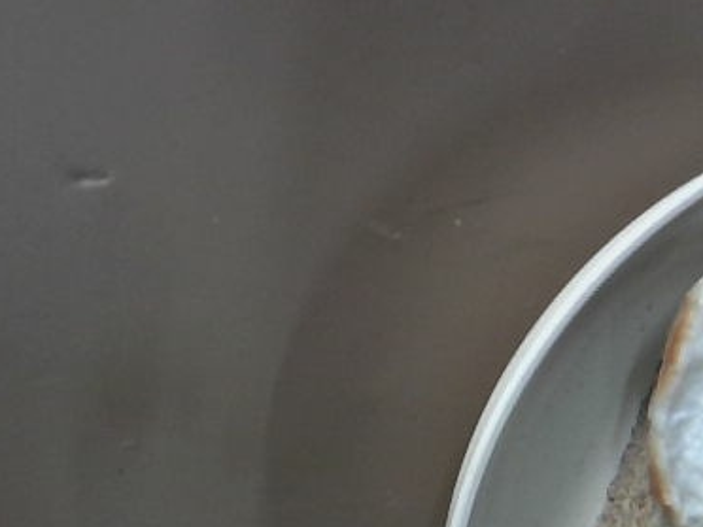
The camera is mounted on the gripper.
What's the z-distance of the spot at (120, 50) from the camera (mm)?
152 mm
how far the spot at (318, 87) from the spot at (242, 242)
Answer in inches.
1.3 in
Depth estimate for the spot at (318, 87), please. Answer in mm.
163 mm
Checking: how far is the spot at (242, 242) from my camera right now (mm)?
166 mm
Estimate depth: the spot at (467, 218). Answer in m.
0.179 m
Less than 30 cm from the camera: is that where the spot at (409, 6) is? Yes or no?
yes
